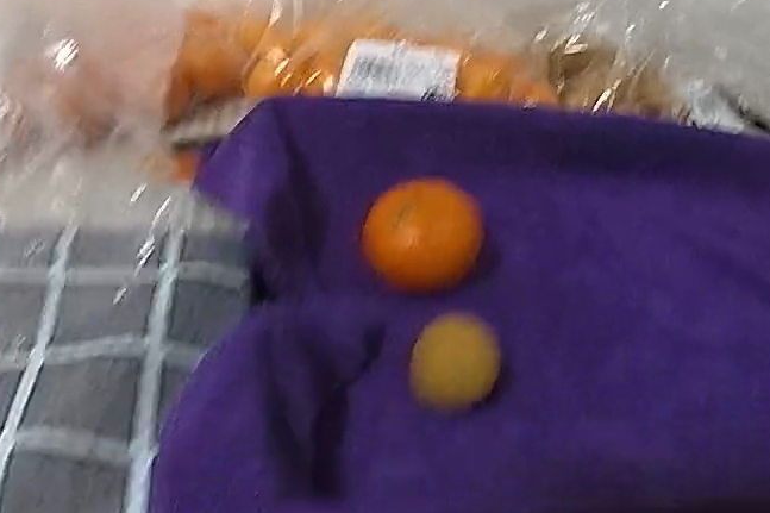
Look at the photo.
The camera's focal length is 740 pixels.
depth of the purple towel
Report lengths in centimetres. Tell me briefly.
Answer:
25 cm from the camera.
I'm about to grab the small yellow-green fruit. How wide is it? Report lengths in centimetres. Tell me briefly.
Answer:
Something like 3 cm.
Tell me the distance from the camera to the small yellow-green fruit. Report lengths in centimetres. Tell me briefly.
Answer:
It's 21 cm away.
